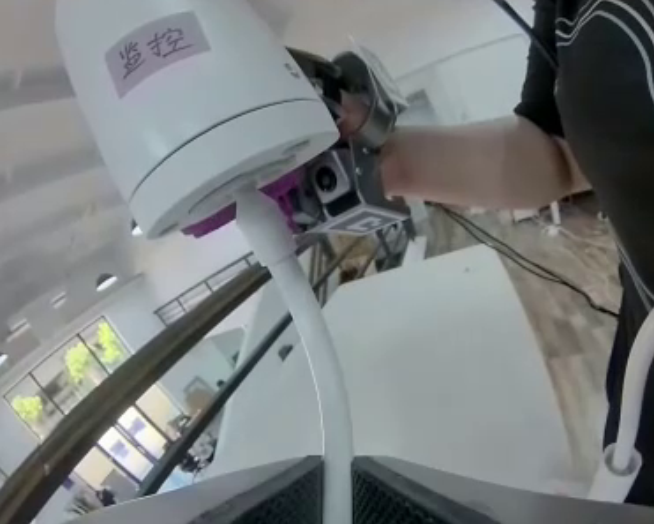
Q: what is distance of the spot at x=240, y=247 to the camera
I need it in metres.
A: 5.692
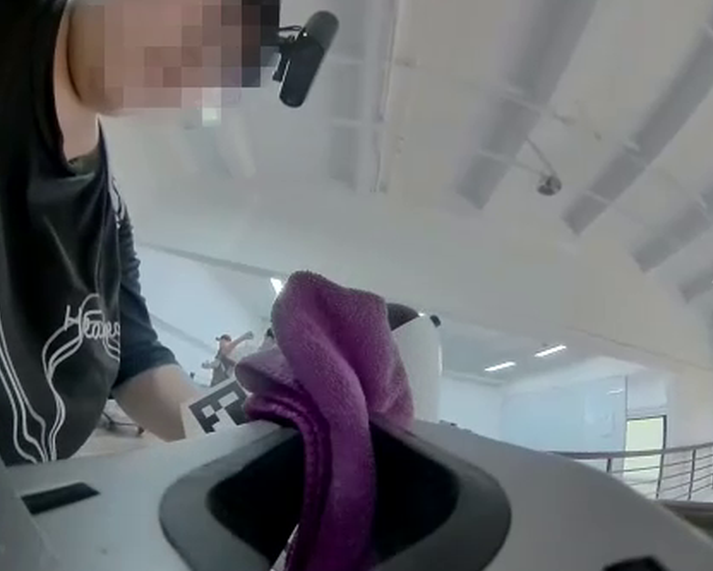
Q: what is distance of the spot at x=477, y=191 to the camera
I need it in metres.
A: 2.873
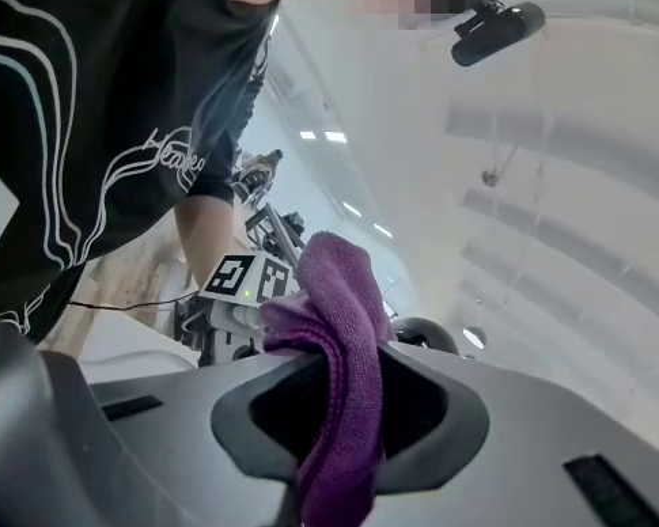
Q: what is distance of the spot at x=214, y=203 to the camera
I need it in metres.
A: 0.314
